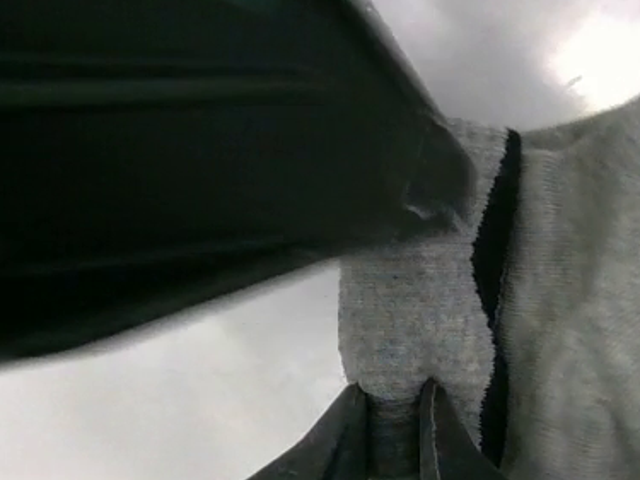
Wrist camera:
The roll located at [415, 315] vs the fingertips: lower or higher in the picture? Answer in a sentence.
In the picture, the roll located at [415, 315] appears higher than the fingertips.
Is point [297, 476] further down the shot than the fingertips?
Yes.
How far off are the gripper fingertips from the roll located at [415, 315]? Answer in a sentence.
The gap from the gripper tips to the roll located at [415, 315] is around 2.1 cm.
